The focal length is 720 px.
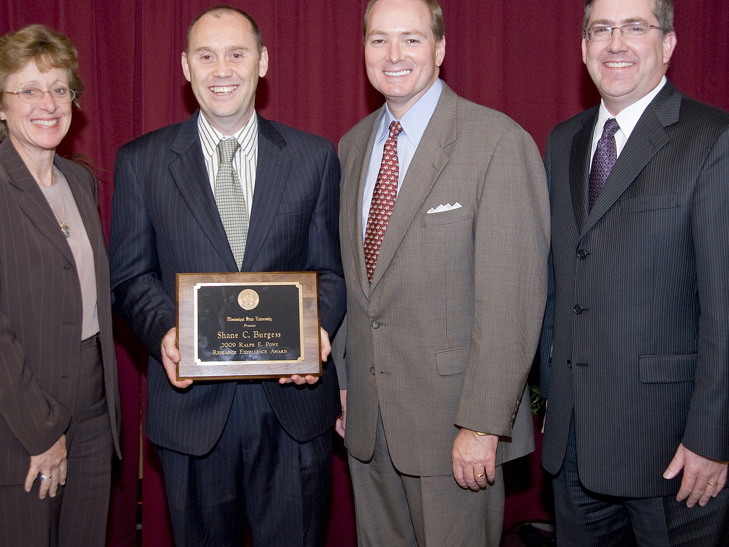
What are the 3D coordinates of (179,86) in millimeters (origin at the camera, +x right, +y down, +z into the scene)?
(-838, -846, 3241)

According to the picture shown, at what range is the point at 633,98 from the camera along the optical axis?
2.16 metres

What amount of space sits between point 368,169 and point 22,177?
107cm

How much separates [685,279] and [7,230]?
1919 mm

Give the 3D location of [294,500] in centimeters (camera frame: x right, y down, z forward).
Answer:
(-22, 72, 229)

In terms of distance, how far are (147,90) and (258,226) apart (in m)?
1.34

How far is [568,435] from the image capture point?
219 cm

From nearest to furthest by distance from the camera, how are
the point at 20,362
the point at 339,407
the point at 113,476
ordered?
1. the point at 20,362
2. the point at 339,407
3. the point at 113,476

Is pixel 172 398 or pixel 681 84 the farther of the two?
pixel 681 84

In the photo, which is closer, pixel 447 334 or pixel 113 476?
pixel 447 334

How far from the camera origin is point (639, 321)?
201 cm

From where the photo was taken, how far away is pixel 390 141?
232 centimetres

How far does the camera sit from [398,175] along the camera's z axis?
226 cm

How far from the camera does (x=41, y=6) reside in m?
3.14

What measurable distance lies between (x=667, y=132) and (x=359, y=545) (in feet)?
5.39

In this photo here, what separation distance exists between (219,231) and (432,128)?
2.38 feet

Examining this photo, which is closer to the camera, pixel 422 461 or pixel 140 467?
pixel 422 461

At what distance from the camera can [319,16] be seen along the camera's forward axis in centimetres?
335

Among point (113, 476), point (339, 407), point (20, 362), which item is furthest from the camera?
point (113, 476)

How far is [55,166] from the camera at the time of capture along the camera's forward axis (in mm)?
2402

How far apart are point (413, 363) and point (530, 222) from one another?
0.54m

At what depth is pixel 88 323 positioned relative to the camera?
225 centimetres

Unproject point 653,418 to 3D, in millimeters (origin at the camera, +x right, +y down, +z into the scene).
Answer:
(808, 407, 2027)
